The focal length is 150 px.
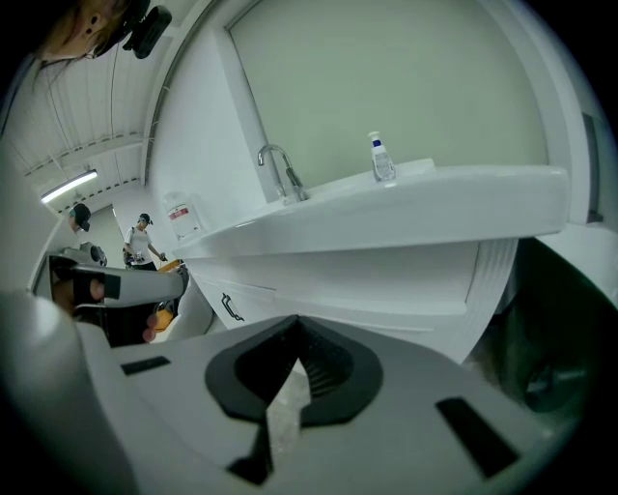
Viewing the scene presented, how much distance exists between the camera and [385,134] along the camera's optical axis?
508mm

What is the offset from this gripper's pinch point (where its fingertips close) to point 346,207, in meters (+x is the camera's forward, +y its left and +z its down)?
(0.003, -0.039, -0.084)

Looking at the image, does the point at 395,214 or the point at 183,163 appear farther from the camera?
the point at 183,163

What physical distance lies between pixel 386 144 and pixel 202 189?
4.574 ft

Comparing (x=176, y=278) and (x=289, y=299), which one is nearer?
(x=289, y=299)

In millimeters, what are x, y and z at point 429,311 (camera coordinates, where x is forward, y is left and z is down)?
(131, -144, 75)

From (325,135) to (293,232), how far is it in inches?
29.10

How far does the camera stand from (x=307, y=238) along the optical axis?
140mm

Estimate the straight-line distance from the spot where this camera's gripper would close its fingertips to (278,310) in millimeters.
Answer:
228

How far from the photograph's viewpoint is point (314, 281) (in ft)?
0.696

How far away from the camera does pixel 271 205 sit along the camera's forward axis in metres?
0.760

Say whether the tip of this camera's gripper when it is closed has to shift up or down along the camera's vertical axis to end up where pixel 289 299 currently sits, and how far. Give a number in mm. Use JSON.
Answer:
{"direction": "down", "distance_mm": 45}

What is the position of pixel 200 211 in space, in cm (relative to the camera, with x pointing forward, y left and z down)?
(126.6, 106.1, -36.6)

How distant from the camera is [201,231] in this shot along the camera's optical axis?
4.423 feet

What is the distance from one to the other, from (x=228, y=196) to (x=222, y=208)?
0.495 feet

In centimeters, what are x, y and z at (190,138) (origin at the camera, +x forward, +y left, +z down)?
(88.5, 99.0, -93.9)

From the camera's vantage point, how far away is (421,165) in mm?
376

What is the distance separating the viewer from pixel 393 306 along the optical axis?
15.8 centimetres

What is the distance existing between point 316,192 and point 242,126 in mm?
608

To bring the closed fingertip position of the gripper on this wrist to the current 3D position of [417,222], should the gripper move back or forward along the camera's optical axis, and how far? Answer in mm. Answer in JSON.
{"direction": "back", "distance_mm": 20}

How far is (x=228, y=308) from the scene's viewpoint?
0.487 metres

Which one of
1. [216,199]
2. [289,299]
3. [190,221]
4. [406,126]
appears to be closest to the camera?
[289,299]

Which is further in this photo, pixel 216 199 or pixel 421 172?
pixel 216 199

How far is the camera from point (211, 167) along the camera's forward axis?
902 millimetres

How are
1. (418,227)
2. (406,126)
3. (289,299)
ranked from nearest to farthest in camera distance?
(418,227) < (289,299) < (406,126)

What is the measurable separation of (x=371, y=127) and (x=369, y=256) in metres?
0.706

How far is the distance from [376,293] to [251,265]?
229mm
